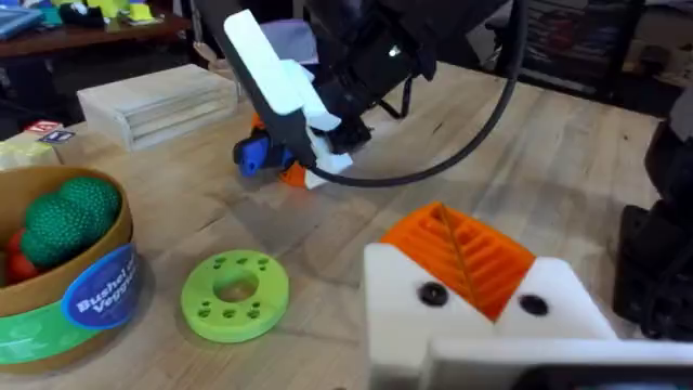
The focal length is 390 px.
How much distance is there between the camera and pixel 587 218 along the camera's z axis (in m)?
0.487

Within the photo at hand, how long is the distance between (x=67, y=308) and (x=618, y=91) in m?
1.894

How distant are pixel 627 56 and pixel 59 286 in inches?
77.11

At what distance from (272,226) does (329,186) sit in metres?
0.102

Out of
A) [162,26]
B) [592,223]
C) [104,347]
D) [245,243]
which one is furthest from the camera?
[162,26]

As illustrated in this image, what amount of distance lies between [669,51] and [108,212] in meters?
1.917

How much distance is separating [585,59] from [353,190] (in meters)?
1.641

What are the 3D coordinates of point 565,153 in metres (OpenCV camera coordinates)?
(0.349, -0.072, 0.620)

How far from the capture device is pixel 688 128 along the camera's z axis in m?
0.324

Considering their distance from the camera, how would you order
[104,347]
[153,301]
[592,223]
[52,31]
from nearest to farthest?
[104,347] < [153,301] < [592,223] < [52,31]

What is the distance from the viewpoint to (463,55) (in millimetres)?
1934

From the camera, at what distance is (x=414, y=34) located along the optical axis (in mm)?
333

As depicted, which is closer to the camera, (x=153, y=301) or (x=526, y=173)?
(x=153, y=301)

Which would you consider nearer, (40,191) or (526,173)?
(40,191)

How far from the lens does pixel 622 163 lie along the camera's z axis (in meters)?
0.608

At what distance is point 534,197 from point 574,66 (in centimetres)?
149.0

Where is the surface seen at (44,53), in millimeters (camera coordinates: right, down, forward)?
(-910, -443, 1201)

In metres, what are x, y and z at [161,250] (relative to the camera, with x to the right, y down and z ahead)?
(-0.179, 0.051, 0.388)

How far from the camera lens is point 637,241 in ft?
1.320

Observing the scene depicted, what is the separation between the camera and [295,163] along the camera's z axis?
1.556 ft

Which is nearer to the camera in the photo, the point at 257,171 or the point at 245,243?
the point at 245,243

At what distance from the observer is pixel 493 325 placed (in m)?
0.105

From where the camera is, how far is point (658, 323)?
1.116 ft
